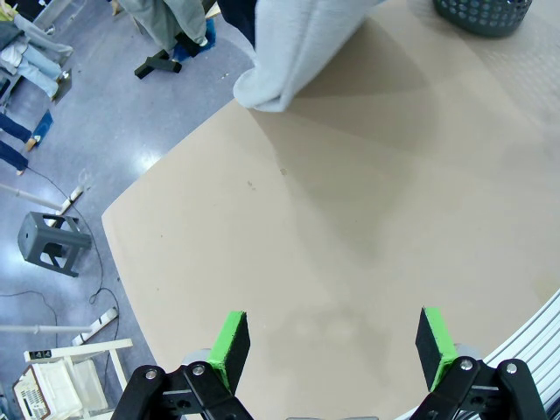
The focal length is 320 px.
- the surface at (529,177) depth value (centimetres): 36.1
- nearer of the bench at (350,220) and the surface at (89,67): bench at (350,220)
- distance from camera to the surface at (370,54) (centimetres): 48.8
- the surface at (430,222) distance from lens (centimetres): 40.2
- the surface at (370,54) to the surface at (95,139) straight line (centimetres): 214.2
